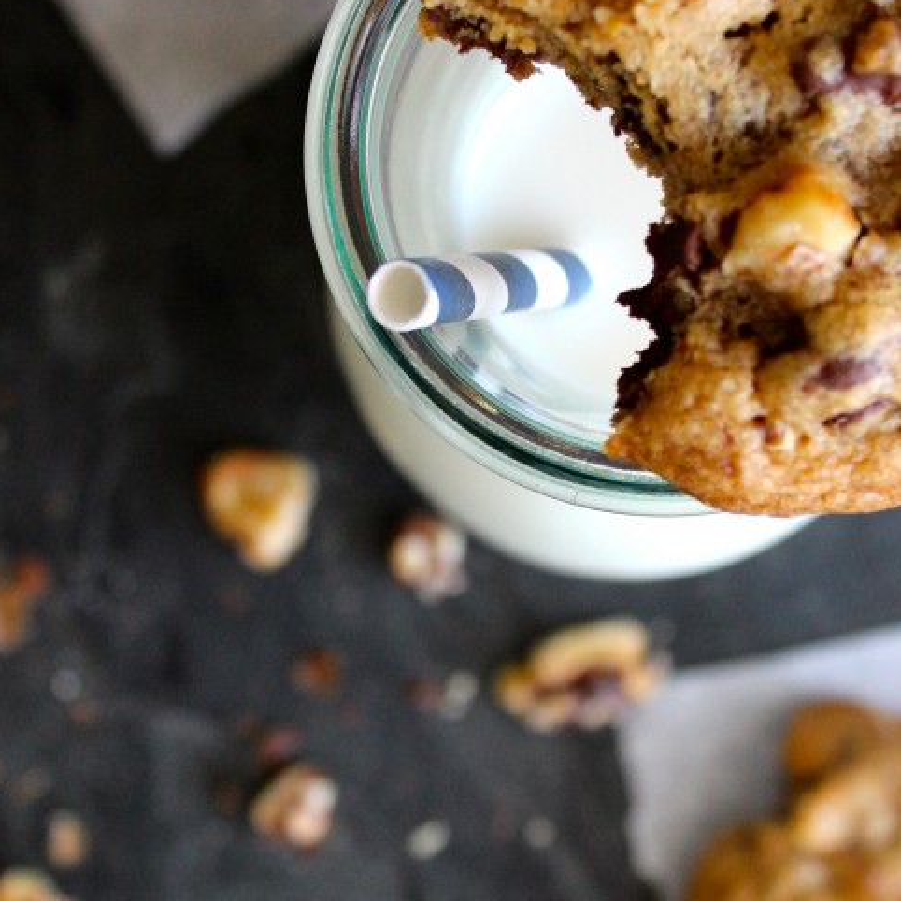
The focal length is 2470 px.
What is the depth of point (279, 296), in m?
0.47
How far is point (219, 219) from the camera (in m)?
0.46
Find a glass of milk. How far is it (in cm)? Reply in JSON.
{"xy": [460, 197], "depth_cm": 38.7}
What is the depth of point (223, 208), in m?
0.46
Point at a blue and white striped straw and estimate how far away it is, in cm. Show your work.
Location: (473, 286)
Edge pixels: (369, 298), (589, 273)
Size in the image = √((589 - 369)² + (298 - 273)²) = 221 px
Physical size ≈ 2.9 cm
Distance from the camera = focal length × physical size / size in the image = 2470 × 2.9 / 221 = 32.4 cm
